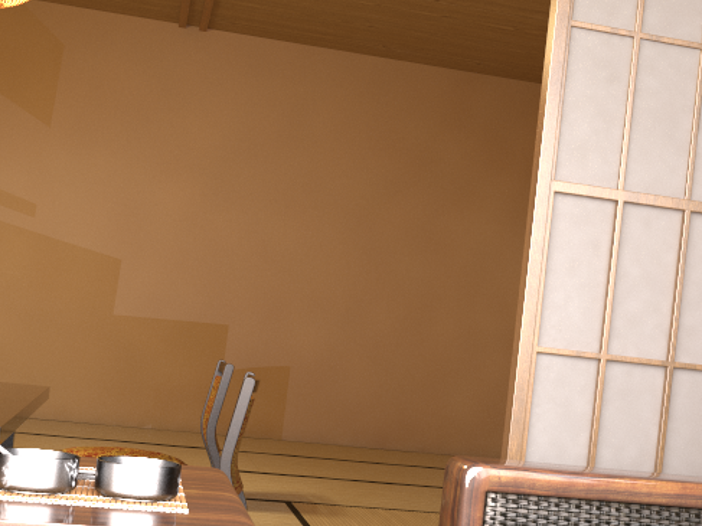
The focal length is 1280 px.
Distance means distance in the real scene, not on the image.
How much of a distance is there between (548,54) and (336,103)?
6.01 metres

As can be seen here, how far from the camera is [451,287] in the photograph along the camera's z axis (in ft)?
27.4

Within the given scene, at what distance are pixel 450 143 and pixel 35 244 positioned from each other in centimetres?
267

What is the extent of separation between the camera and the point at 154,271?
8036 millimetres

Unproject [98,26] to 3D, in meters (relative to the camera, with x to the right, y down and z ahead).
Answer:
(-1.51, -1.42, 8.05)

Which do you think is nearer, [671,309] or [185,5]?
[671,309]

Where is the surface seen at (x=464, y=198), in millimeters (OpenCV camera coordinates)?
(746, -422, 8378)

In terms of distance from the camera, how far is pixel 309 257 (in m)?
8.20

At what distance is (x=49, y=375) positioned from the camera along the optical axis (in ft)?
26.0

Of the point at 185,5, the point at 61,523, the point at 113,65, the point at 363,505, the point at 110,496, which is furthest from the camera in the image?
the point at 113,65

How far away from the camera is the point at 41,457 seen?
52.6 inches

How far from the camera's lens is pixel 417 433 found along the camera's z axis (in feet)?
27.1

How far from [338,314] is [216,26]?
192 cm

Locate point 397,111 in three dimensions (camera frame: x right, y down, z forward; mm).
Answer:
(303, -968, 8329)

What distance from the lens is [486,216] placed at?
27.5ft

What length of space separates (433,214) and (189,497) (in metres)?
7.04

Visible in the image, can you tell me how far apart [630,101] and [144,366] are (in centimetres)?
602

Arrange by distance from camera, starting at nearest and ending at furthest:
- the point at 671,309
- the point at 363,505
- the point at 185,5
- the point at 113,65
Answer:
the point at 671,309 < the point at 363,505 < the point at 185,5 < the point at 113,65

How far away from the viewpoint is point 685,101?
3208 millimetres

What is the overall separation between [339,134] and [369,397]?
1685 mm

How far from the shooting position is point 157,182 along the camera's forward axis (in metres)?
8.06

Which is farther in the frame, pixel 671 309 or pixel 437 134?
pixel 437 134

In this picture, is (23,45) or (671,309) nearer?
(671,309)
